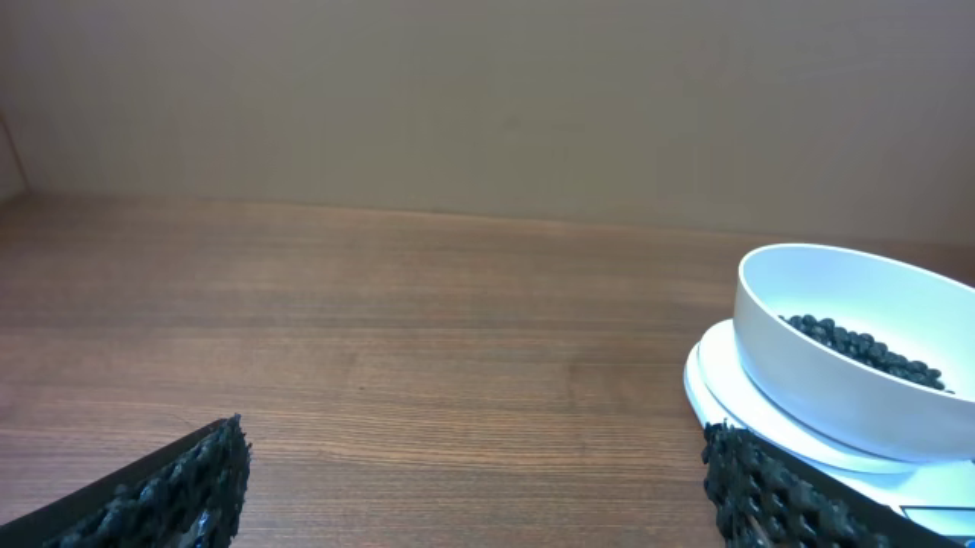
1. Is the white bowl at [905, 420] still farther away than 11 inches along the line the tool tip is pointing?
Nope.
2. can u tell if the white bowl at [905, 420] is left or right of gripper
Right.
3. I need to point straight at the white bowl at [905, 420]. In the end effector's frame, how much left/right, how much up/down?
8.1 inches to the right, 3.9 inches down.
